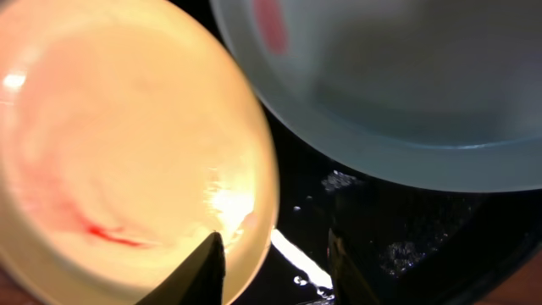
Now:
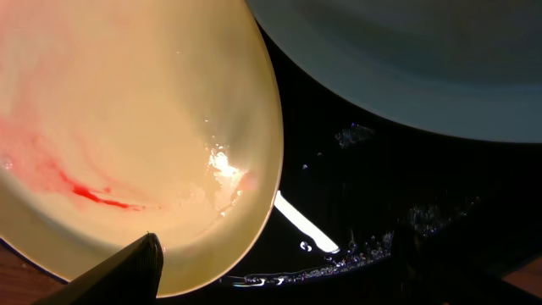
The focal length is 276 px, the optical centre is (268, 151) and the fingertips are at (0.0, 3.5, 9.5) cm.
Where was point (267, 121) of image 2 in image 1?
[265, 170]
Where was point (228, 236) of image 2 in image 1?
[230, 272]
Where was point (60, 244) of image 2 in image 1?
[72, 281]
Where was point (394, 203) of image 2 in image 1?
[375, 240]
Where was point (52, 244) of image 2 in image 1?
[65, 281]
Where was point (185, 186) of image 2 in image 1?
[191, 226]
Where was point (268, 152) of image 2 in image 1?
[266, 195]
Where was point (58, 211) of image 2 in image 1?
[71, 250]
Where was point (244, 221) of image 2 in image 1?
[245, 257]
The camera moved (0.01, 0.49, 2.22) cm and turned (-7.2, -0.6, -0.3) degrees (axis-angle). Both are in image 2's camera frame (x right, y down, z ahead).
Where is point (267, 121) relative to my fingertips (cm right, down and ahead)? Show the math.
Match in image 1: (265, 170)
Lens distortion: small
Corrected for the turn = (265, 170) rotated by (7.2, 0.6, 0.3) degrees = (268, 135)
Shift in y = 135 - 121 = 14 px
Pixels from centre = 135 - 151 = -16 px
Depth = (focal length × move down - pixels from centre × move ahead) / shift = (276 × 0.49 - (-16) × 2.22) / 14 = (135.24 - (-35.52)) / 14 = 170.76 / 14 = 12.2 cm
Right of the camera = (x - centre x) × depth / focal length = (267 - 268) × 12.2 / 276 = 0.0 cm
Down from the camera = (y - centre y) × depth / focal length = (121 - 151) × 12.2 / 276 = -1.3 cm
From the fingertips = (right, down, depth) - fingertips = (0.0, -1.3, 12.2) - (0.0, 3.5, 9.5) = (0.0, -4.8, 2.7) cm
Would the fingertips close on that exact spot? no
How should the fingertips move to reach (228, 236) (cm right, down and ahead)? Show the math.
Match in image 1: (230, 272)
Lens distortion: small
Corrected for the turn = (230, 272) rotated by (7.2, 0.6, 0.3) degrees = (234, 232)
Shift in x = 234 - 228 = 6 px, too small to triangulate
Depth ≈ 13.6 cm
Right of the camera = (x - centre x) × depth / focal length = (228 - 268) × 13.6 / 276 = -2.0 cm
Down from the camera = (y - centre y) × depth / focal length = (236 - 151) × 13.6 / 276 = 4.2 cm
From the fingertips = (right, down, depth) - fingertips = (-2.0, 4.2, 13.6) - (0.0, 3.5, 9.5) = (-2.0, 0.7, 4.1) cm
Would the fingertips close on that exact spot? no
